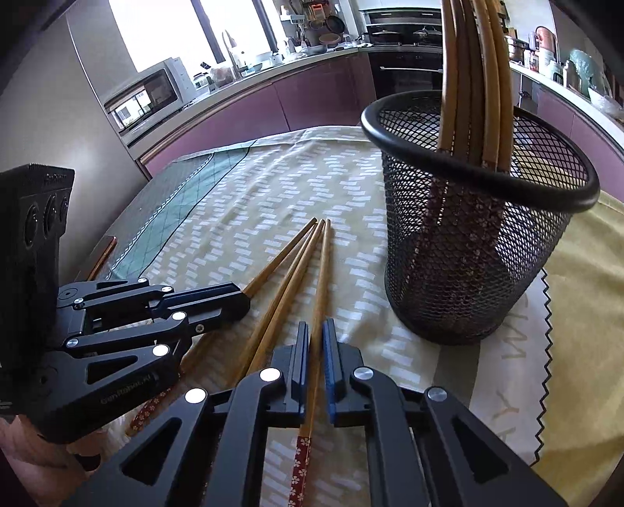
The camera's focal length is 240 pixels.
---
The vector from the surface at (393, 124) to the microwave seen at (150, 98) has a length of 39 in.
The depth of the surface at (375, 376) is 3 in.
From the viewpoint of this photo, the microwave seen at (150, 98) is 22 in away.
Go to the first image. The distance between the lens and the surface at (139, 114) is 22 in.
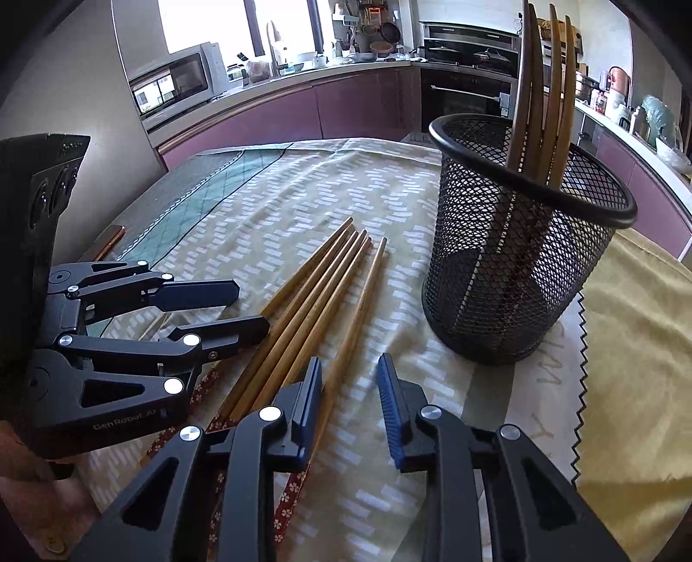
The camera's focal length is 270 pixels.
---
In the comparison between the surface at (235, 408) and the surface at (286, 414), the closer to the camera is the surface at (286, 414).
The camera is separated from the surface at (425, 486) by 4 in.
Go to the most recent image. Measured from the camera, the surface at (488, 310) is 4 in away.
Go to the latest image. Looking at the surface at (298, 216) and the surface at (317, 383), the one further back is the surface at (298, 216).
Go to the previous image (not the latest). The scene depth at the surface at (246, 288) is 6 in.
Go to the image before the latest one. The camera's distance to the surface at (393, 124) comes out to 3 in.
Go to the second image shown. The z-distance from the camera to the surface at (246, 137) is 28 in.
